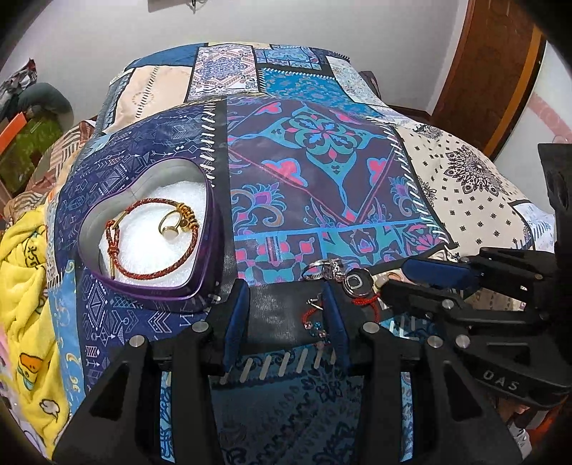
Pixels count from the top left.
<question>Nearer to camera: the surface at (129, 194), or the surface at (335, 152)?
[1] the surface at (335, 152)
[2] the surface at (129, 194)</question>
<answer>2</answer>
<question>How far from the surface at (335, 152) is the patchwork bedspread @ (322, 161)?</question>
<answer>0.7 inches</answer>
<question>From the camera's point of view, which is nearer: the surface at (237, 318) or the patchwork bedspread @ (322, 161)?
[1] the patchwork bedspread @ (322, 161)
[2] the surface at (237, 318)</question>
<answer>2</answer>
